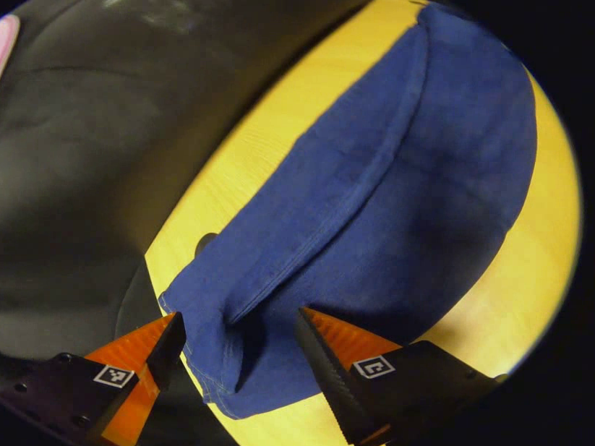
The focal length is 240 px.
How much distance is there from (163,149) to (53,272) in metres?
0.296

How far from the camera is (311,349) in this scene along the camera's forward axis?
10.6cm

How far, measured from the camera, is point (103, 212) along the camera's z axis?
24.1 cm

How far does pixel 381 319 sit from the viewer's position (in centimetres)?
12.4

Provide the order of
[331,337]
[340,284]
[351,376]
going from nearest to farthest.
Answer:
1. [351,376]
2. [331,337]
3. [340,284]

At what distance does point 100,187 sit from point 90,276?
0.201 meters

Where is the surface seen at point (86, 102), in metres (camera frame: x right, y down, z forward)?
(-0.217, -0.156, 0.138)

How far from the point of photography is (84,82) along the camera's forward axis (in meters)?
0.120

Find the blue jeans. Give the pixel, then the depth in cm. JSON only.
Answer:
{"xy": [379, 193], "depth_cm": 15.5}

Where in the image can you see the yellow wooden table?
(263, 142)

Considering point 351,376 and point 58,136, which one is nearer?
point 351,376

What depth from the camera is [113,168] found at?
0.218 m

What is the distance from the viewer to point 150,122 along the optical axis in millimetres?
221

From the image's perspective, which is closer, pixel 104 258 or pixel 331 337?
pixel 331 337

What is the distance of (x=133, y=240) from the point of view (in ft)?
1.043

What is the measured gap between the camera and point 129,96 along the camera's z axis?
17.6 cm

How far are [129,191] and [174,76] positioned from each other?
19.5 cm

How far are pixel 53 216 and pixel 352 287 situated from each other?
1.153 ft

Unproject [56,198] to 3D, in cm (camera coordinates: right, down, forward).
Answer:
(-29.1, -3.5, 16.7)
